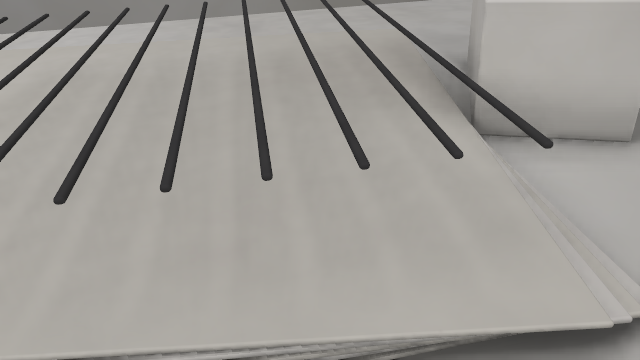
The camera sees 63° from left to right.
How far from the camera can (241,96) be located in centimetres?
40.7

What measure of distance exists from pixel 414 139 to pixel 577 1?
0.123 meters

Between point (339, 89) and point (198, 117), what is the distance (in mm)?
112

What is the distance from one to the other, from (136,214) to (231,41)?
1.115ft

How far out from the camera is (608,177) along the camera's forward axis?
30.2cm

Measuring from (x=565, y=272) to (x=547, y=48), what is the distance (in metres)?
0.169

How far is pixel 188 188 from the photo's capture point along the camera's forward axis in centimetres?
28.3

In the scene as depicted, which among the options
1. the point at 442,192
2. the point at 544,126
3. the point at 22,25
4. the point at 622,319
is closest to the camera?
the point at 622,319

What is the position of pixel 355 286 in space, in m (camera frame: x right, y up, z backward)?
(0.014, -0.042, -0.207)

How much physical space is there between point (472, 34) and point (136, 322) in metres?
0.364

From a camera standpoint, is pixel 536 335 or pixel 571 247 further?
pixel 571 247

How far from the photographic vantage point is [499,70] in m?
0.334

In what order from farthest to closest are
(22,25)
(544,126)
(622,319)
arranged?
(22,25)
(544,126)
(622,319)

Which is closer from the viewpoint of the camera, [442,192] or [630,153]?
[442,192]

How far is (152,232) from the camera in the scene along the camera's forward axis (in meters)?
0.248

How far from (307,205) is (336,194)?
0.058 feet

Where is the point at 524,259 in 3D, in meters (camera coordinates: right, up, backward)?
(0.085, -0.033, -0.217)

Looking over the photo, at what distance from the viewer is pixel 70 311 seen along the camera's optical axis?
0.664ft

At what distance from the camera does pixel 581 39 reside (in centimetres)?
31.5

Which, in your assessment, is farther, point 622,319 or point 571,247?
point 571,247

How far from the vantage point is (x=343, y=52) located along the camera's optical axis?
501 millimetres

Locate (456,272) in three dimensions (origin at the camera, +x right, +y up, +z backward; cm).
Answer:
(5.6, -3.8, -21.2)

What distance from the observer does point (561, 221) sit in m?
0.250
